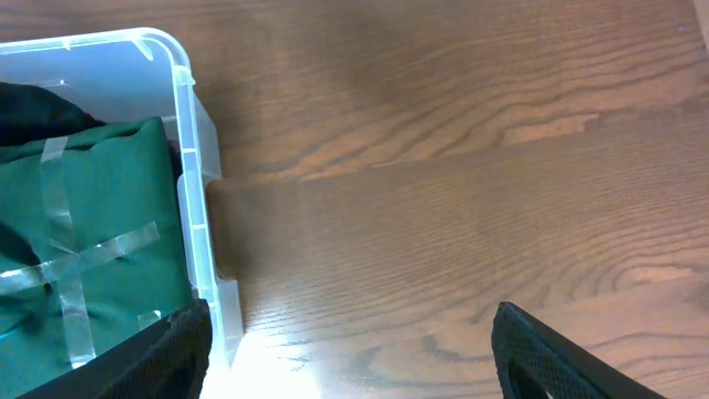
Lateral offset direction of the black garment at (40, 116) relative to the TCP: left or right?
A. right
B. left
B. left
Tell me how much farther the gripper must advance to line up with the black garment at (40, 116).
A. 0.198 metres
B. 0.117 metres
A. 0.198 metres
